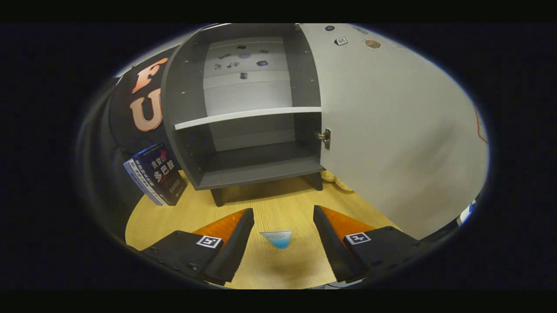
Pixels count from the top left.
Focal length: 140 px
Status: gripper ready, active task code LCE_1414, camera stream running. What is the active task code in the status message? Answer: The active task code is LCE_1414.
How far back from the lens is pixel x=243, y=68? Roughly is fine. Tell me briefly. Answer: 46cm, roughly.
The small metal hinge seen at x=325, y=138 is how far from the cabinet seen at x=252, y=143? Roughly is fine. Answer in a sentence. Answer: My estimate is 38cm.
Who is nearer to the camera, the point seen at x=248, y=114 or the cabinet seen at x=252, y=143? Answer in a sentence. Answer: The point seen at x=248, y=114 is closer.
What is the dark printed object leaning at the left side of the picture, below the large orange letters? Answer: Book
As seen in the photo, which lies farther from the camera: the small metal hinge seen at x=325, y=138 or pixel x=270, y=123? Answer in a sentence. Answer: Pixel x=270, y=123 lies farther out.
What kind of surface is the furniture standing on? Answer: It is standing on a light, yellowish wood-look surface.
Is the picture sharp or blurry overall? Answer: Blurry
